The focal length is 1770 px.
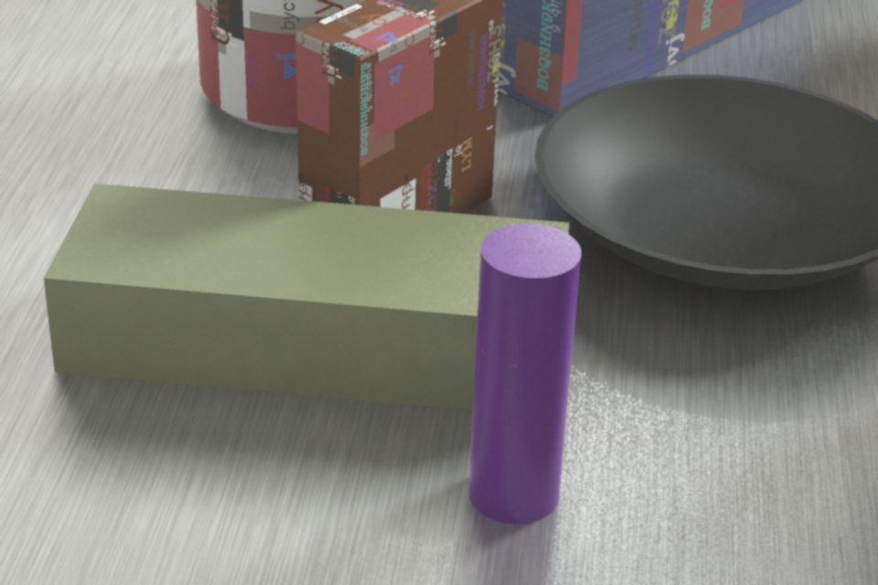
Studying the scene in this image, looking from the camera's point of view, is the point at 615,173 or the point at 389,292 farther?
the point at 615,173

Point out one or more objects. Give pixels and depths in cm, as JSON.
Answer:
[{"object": "bowl", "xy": [718, 178], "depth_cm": 66.5}, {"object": "cylinder", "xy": [522, 370], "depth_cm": 47.7}]

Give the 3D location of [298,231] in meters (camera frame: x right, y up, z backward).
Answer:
(-0.045, 0.020, -0.567)

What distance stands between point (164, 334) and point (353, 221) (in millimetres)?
72

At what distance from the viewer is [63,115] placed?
2.294 ft

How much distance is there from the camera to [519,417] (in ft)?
1.593

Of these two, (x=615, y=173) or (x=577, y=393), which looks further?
(x=615, y=173)

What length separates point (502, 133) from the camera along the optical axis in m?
0.697

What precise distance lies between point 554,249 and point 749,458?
10.9 centimetres

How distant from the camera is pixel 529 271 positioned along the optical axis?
46.2 cm

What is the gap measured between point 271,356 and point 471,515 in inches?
3.34

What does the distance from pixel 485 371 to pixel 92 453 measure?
12.7 cm

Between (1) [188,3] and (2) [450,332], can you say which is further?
(1) [188,3]

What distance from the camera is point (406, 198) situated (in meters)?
0.612

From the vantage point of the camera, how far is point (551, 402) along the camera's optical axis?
1.594 ft

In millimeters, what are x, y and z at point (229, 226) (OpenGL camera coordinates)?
(-68, 21, -568)

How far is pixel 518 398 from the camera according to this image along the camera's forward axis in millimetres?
482

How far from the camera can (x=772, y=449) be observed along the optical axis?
0.539 m
